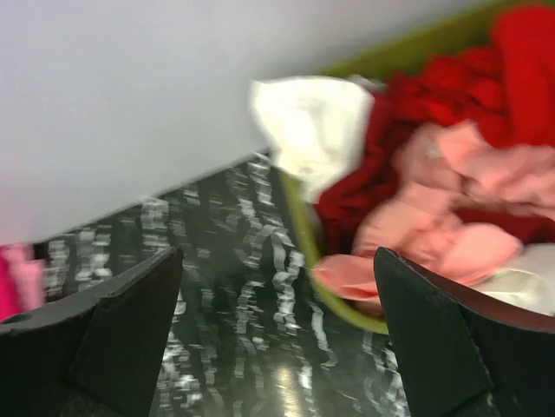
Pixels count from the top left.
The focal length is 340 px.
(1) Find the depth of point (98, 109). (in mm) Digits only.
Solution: 362
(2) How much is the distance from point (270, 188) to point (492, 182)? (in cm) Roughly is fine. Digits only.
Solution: 31
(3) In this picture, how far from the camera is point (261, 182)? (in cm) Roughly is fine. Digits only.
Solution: 54
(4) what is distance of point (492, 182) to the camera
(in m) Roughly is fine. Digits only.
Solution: 0.29
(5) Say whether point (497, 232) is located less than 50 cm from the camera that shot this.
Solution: Yes
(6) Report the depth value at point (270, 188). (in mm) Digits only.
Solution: 533
